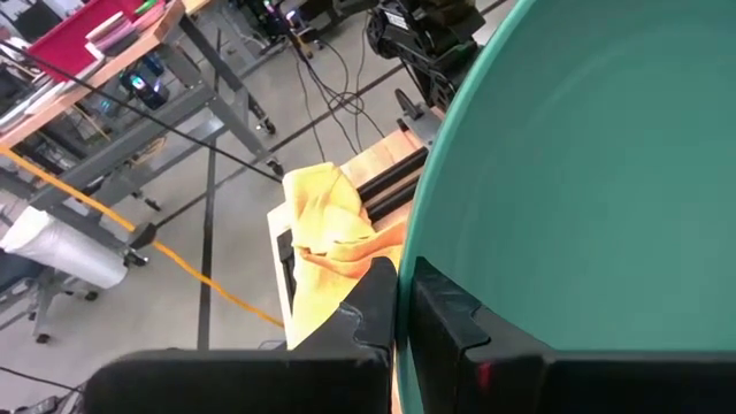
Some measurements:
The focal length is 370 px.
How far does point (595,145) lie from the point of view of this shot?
0.13 m.
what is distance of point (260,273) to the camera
1.88 m.
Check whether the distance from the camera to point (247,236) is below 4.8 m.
Yes.
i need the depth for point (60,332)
2.40 m.
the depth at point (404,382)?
0.10 m.
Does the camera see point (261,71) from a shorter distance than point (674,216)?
No.
